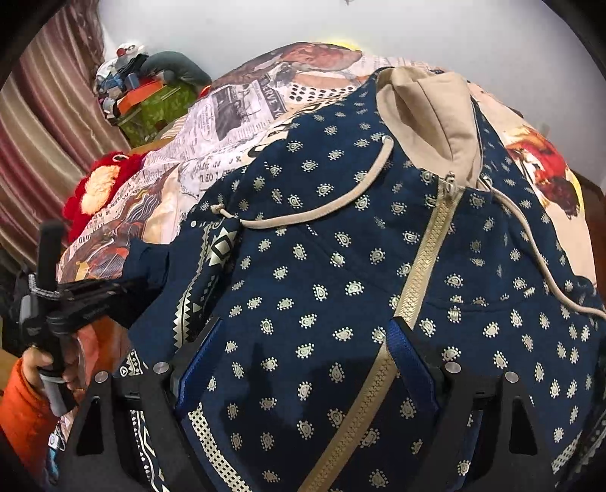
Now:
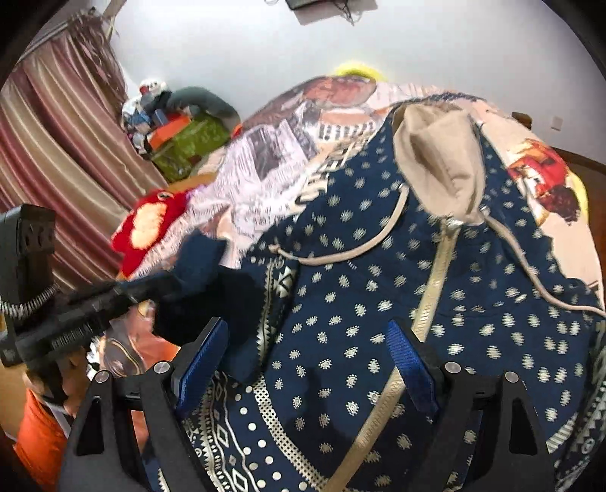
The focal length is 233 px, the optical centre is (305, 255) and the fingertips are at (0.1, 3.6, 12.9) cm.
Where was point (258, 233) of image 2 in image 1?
[202, 192]
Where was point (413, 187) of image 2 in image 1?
[399, 142]
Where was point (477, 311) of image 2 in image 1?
[479, 304]
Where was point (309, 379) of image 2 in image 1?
[248, 382]
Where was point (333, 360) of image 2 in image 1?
[281, 359]
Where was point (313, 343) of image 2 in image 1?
[255, 334]
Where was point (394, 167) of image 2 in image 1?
[376, 118]
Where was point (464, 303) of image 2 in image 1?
[461, 293]
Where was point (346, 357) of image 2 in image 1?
[298, 357]
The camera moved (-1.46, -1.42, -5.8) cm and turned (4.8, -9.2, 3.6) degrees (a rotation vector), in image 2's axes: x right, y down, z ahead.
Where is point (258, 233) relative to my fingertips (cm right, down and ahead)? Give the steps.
Match in image 1: (202, 192)
Lens distortion: too large to triangulate
Estimated depth ≈ 32.7 cm
Right of the camera ≈ -6.8 cm
Down from the camera ≈ -3.1 cm
Offset = (right, down, depth) - fingertips = (-6.8, -3.1, 32.7) - (0.1, 3.6, 12.9) = (-6.9, -6.7, 19.8) cm
Between the fingers? no
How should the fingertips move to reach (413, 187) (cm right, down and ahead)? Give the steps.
Match in image 1: (399, 142)
Lens distortion: too large to triangulate
Estimated depth ≈ 21.4 cm
Right of the camera ≈ 11.1 cm
Down from the camera ≈ -7.0 cm
Offset = (right, down, depth) - fingertips = (11.1, -7.0, 21.4) - (0.1, 3.6, 12.9) = (11.0, -10.6, 8.5) cm
Between the fingers? no
